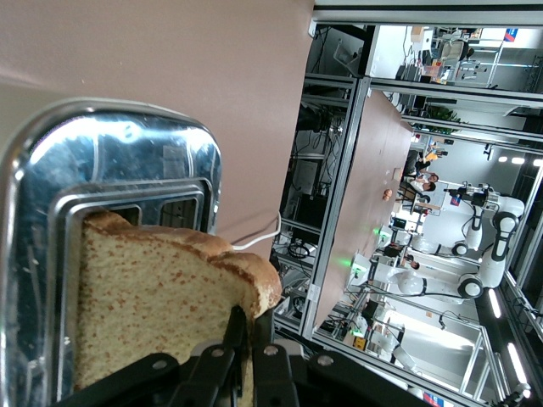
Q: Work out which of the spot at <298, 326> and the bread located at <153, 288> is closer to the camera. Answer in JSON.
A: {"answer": "bread located at <153, 288>"}
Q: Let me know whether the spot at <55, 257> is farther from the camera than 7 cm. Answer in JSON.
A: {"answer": true}
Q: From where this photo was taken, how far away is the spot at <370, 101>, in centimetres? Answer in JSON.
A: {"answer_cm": 143.3}
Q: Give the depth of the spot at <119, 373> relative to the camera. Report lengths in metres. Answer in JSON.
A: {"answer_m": 0.105}
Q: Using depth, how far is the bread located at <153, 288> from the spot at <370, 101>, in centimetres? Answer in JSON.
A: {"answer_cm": 145.2}
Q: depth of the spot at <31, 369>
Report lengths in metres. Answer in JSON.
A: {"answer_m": 0.158}
